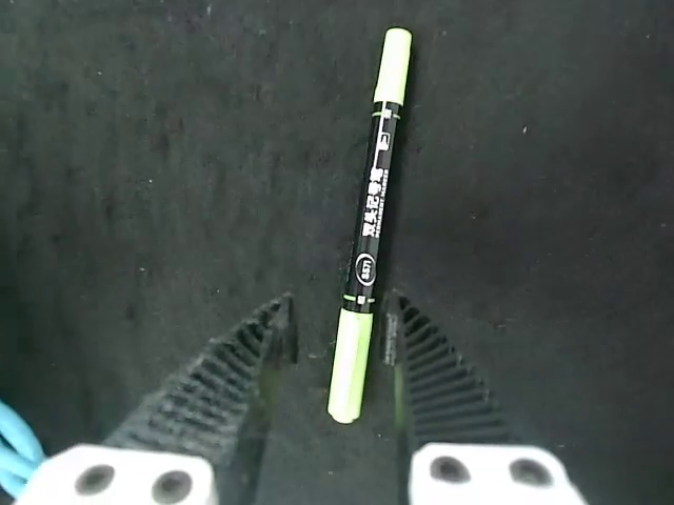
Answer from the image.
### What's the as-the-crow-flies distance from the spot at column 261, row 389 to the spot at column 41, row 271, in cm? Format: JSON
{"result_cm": 12.9}

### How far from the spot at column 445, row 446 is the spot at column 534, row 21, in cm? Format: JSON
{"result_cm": 15.7}

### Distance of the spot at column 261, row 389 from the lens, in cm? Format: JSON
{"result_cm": 10.1}

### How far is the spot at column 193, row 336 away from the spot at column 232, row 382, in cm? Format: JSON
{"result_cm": 9.3}

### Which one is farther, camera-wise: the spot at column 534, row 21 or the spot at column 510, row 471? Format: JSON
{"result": "spot at column 534, row 21"}

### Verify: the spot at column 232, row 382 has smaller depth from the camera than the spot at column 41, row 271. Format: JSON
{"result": true}

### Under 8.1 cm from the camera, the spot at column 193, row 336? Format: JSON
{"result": false}

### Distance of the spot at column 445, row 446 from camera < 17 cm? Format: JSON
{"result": true}

